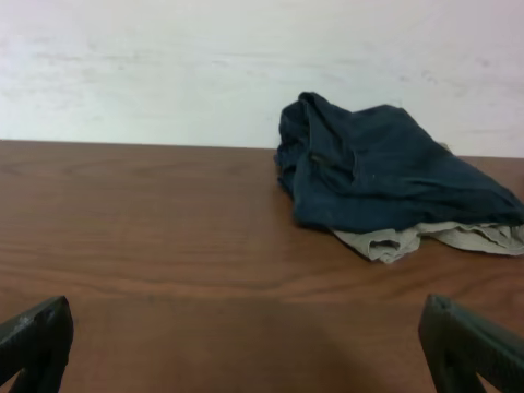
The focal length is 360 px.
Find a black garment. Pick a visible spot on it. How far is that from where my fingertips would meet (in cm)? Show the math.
Where the fingertips would meet: at (242, 325), depth ≈ 9.5 cm
Black garment: at (371, 179), depth ≈ 38.5 cm
Forward = object depth − fingertip depth = 38.5 − 9.5 = 29.0 cm
Right of the fingertips ≈ 14.0 cm
Down from the fingertips ≈ -5.2 cm
Distance = √(forward² + right² + down²) = √(29.0² + 14.0² + (-5.2)²) = 32.6 cm
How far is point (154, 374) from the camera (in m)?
0.258
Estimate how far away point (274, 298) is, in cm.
32.7
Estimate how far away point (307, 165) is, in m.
0.433
